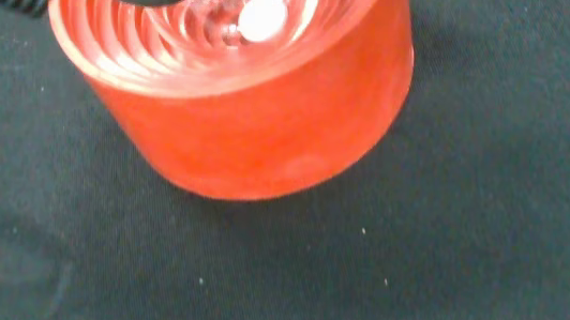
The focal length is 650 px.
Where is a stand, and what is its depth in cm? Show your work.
Location: (265, 128)
Endpoints: (72, 62), (411, 41)
Span in pixels = sqrt((411 - 72)^2 + (62 - 41)^2) = 340 px
True span ≈ 9.0 cm
Distance from the camera = focal length * true span / span in pixels = 650 * 9.0 / 340 = 17.2 cm
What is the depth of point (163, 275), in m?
0.18
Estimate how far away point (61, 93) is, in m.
0.23
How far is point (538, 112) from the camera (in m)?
0.18
